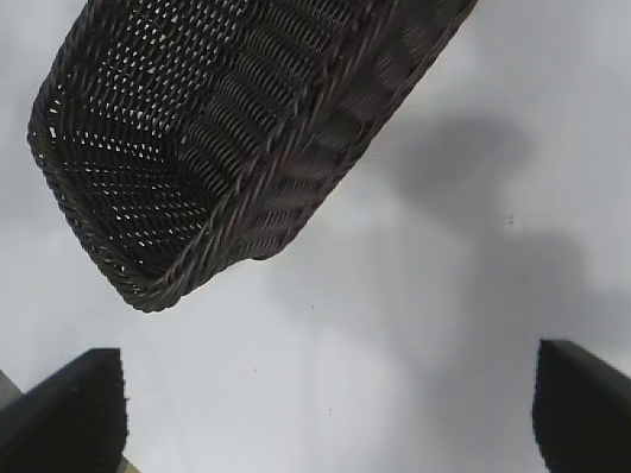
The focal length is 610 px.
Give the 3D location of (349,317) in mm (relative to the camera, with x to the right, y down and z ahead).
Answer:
(19, 45, 337)

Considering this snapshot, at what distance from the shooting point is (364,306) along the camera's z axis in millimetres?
334

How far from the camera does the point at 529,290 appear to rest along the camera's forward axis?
28.9 cm

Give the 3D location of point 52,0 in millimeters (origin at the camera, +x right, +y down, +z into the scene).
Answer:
(-251, -226, 588)

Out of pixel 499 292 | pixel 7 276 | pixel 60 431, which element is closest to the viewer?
pixel 60 431

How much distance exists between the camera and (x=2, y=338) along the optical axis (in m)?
0.511

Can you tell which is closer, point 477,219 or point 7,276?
point 477,219

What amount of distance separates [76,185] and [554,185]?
27.0cm

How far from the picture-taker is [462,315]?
0.303 metres

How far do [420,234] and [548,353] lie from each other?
0.213 metres

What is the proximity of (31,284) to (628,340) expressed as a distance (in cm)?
44.1

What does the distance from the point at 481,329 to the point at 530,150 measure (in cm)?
9.3

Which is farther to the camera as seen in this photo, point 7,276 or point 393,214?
point 7,276

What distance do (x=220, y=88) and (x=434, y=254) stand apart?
0.196m

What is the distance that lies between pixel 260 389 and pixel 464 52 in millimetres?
223

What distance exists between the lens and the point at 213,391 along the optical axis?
0.379 metres

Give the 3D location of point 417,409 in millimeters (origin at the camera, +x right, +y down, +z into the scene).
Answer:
(51, 86, 303)

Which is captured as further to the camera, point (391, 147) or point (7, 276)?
point (7, 276)

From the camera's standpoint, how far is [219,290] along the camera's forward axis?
39.2 centimetres

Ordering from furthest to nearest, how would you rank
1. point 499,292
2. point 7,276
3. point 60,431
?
point 7,276
point 499,292
point 60,431

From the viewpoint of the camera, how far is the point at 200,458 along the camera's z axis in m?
0.374

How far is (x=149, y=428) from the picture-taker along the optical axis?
403mm

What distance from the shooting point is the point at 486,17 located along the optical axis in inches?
13.18
